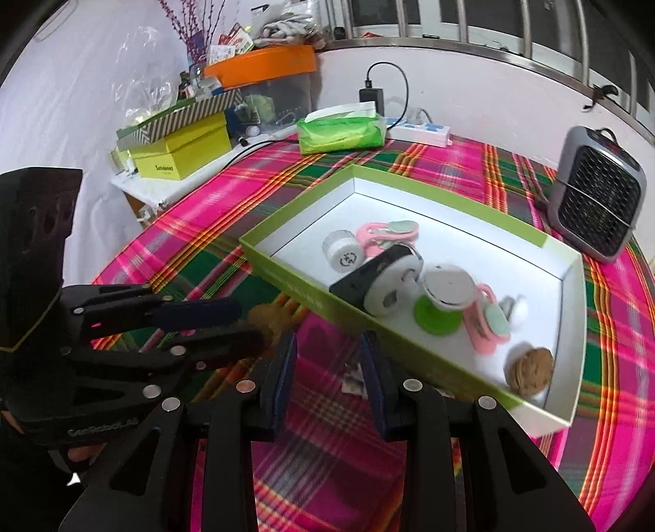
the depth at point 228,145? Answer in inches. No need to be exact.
About 18 inches

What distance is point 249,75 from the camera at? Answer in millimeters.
About 401 millimeters

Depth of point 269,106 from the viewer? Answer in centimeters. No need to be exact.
About 48 centimeters

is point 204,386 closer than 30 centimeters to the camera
Yes

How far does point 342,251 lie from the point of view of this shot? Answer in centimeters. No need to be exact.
About 17 centimeters

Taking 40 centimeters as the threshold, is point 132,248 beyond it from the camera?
No

